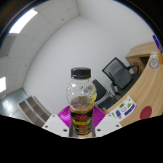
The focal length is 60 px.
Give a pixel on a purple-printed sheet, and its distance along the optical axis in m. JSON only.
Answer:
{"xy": [125, 110], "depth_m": 0.299}

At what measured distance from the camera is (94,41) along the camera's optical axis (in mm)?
1329

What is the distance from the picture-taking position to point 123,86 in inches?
34.50

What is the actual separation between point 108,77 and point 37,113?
90.06 inches

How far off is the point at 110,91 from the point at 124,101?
1255mm

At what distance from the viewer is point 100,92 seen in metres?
1.23

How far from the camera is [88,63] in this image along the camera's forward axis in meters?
1.47

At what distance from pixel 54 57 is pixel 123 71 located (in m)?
1.66

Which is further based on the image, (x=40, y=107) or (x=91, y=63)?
(x=40, y=107)

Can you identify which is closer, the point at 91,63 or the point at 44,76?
the point at 91,63

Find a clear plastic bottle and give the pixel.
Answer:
(81, 102)

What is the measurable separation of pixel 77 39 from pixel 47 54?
0.94 meters

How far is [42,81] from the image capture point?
5.550 feet

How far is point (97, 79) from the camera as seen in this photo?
1521 mm

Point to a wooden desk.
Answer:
(145, 52)

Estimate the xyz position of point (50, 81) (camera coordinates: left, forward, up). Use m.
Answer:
(0.893, 1.661, 0.000)

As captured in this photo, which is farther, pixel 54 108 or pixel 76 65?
pixel 54 108

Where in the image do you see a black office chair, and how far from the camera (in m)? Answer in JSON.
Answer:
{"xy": [118, 73], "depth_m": 0.919}

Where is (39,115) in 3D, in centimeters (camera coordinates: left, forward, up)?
(139.4, 150.3, -112.9)

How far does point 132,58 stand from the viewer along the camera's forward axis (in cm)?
82.1

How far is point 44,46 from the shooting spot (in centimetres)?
147.3
